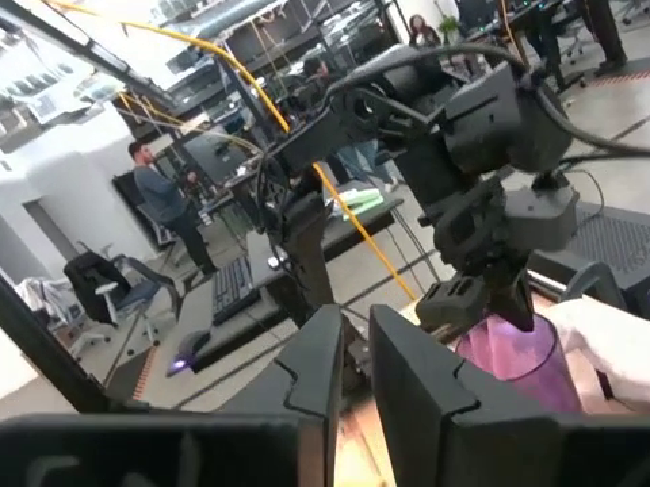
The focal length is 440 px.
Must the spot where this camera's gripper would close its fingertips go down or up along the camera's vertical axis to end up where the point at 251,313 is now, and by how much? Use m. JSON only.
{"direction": "down", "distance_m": 0.172}

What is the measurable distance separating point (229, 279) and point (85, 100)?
14.251 feet

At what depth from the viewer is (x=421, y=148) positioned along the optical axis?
14.36 inches

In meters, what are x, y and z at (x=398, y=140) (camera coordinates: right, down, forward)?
(0.062, -0.087, 0.372)

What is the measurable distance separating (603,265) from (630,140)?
3.08 meters

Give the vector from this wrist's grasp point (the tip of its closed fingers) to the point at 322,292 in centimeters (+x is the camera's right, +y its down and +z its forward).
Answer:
(-1.2, 5.6, 55.9)

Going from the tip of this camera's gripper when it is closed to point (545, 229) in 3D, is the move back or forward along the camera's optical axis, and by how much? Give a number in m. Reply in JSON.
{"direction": "forward", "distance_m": 0.236}

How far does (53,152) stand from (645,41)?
676.1 centimetres

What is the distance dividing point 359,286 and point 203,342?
194.3 centimetres

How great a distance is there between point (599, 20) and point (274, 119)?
4993 mm

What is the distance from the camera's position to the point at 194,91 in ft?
16.44

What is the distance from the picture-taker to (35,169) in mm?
4807

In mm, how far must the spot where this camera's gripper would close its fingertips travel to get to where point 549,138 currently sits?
276

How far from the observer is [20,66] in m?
3.92

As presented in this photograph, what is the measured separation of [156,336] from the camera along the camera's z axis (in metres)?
4.32

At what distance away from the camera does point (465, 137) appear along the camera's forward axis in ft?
1.09

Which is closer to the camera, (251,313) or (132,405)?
(132,405)

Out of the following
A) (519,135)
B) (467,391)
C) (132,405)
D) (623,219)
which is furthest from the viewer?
(623,219)

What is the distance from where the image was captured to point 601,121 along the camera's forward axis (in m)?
3.63

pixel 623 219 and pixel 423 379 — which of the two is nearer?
pixel 423 379

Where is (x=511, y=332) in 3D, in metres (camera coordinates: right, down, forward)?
(0.187, 0.089, 0.440)

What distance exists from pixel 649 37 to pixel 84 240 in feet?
22.63

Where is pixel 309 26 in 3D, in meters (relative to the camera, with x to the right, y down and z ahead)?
(-0.188, -2.625, 5.298)

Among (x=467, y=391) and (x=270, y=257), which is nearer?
(x=467, y=391)

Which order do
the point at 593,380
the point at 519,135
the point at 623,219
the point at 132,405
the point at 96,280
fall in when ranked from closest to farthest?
the point at 519,135
the point at 593,380
the point at 132,405
the point at 623,219
the point at 96,280

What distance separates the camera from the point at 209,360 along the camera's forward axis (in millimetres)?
1148

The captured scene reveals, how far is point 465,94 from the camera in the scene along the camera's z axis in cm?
32.6
